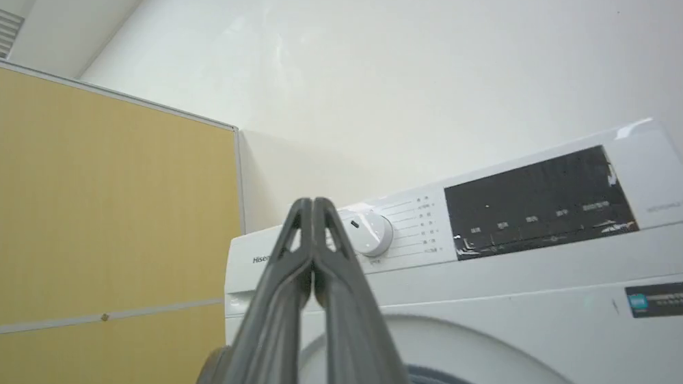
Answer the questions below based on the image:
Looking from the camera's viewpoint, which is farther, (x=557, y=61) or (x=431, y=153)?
(x=431, y=153)

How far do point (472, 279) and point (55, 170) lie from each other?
1.023 m

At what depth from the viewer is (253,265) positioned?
0.534 meters

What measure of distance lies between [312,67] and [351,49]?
0.511 ft

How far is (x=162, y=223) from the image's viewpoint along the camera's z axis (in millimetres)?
1044

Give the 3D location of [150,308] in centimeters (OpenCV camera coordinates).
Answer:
(-58.2, 35.7, 95.8)

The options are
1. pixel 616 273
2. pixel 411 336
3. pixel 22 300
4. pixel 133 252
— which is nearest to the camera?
pixel 616 273

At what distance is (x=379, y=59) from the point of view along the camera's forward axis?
103.9cm

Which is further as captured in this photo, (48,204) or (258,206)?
(258,206)

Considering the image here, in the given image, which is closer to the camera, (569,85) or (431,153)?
(569,85)

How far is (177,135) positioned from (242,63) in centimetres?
43.9

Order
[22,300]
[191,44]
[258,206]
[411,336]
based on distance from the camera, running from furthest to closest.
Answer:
[191,44]
[258,206]
[22,300]
[411,336]

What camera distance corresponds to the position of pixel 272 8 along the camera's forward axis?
4.116ft

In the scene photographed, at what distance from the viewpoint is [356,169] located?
104.2cm

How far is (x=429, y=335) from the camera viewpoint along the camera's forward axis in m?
0.386

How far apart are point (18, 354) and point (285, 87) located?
1.099 metres

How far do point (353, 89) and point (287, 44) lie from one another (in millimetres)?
381

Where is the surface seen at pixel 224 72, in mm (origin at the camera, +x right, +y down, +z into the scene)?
(-511, -520, 1410)

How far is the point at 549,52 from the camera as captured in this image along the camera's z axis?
28.79 inches

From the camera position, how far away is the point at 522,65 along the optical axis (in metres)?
0.764

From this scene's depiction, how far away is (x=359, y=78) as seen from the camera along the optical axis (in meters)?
1.068

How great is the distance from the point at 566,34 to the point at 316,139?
70.6 centimetres

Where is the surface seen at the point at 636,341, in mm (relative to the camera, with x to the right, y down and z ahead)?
(230, 117, 273)
